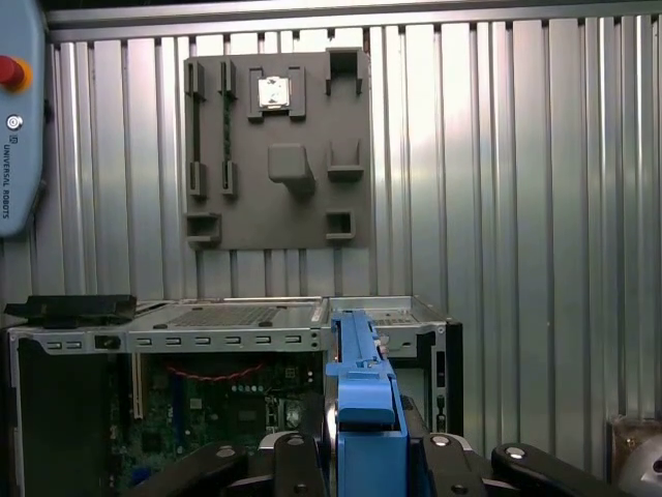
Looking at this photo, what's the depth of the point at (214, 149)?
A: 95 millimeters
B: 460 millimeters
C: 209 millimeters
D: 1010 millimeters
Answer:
B
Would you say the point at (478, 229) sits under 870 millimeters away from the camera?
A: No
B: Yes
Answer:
B
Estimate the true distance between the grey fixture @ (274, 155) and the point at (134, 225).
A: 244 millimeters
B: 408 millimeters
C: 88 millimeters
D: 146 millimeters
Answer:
A
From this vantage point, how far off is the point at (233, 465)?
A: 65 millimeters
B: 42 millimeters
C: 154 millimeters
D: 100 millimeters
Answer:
D
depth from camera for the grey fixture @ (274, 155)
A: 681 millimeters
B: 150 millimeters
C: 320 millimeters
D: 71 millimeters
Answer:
C
